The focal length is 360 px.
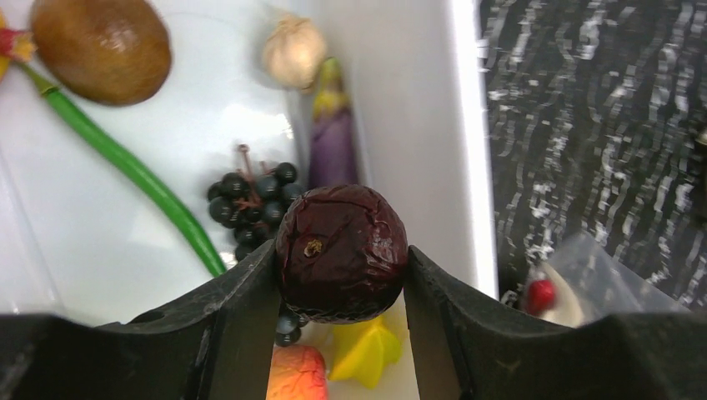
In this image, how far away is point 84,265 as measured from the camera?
248 mm

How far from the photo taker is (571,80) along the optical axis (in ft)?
1.33

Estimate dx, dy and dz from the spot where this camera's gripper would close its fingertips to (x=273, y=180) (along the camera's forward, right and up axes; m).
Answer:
(0.114, -0.051, 0.036)

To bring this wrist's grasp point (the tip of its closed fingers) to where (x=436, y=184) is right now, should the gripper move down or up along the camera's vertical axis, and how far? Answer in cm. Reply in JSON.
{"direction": "up", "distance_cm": 3.0}

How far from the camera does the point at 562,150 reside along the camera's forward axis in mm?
419

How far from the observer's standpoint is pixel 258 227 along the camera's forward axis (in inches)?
10.45

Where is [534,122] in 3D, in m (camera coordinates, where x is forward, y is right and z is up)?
(0.395, 0.206, 0.089)

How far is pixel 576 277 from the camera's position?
1.535 feet

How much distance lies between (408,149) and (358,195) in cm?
11.3

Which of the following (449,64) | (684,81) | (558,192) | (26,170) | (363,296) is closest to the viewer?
(363,296)

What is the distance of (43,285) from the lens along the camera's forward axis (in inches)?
9.47

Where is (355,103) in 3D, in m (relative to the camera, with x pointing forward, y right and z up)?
(0.272, 0.006, 0.075)

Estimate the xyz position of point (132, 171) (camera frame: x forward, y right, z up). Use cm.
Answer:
(24.0, -14.5, 2.2)

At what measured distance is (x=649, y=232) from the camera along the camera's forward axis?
52.0 centimetres

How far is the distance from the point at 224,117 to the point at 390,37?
134 mm

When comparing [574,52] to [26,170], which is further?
[574,52]

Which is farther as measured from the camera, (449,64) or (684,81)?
(684,81)

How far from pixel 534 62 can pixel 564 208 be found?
0.589 ft

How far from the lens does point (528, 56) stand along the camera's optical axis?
0.38m

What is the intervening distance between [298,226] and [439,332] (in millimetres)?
57

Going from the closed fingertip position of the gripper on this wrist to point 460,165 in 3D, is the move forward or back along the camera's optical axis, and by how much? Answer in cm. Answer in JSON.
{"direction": "forward", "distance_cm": 3.9}

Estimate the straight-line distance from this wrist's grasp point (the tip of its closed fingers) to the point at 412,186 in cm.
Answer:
9.9

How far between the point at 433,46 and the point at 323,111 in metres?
0.10

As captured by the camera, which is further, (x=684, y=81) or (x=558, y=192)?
(x=684, y=81)

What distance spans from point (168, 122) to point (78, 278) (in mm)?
125

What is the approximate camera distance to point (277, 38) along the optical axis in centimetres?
24.4

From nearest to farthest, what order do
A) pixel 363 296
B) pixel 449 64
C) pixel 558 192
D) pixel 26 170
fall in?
1. pixel 363 296
2. pixel 449 64
3. pixel 26 170
4. pixel 558 192
